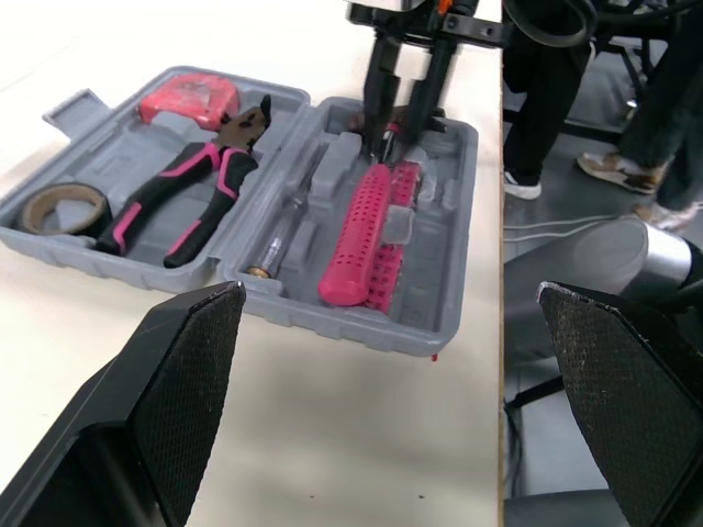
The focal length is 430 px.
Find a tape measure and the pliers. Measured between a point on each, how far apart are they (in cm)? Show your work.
Tape measure: pixel (186, 93), depth ≈ 31.5 cm
Pliers: pixel (223, 188), depth ≈ 25.4 cm
Difference across the image ≈ 9.3 cm
Depth difference = 31.5 - 25.4 = 6.1 cm
Total distance = sqrt(difference across the image^2 + depth difference^2) = sqrt(9.3^2 + 6.1^2) = 11.1 cm
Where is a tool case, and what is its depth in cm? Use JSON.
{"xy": [328, 318], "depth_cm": 20.0}
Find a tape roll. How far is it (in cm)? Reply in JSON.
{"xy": [60, 205], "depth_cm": 24.1}
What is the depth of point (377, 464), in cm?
17.4
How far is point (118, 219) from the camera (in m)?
0.231
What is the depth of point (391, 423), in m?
0.185
